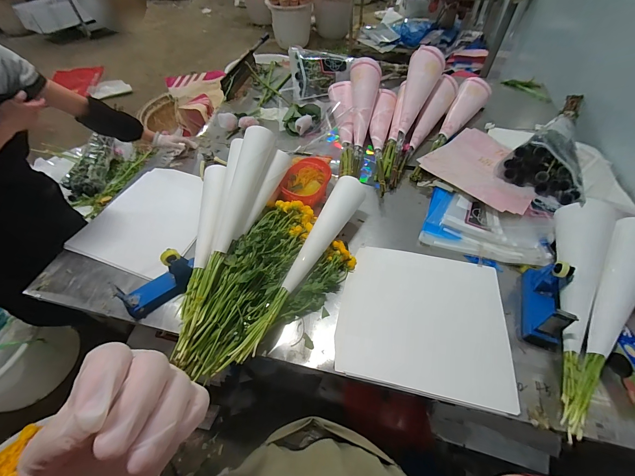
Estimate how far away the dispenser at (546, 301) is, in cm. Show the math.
Opposite edges: (552, 263), (552, 350)
True span ≈ 21.2 cm
Apparent span = 350 − 263 = 87 px
Focal length ≈ 280 px
Depth = focal length × true span ÷ apparent span = 280 × 21.2 ÷ 87 = 68.2 cm
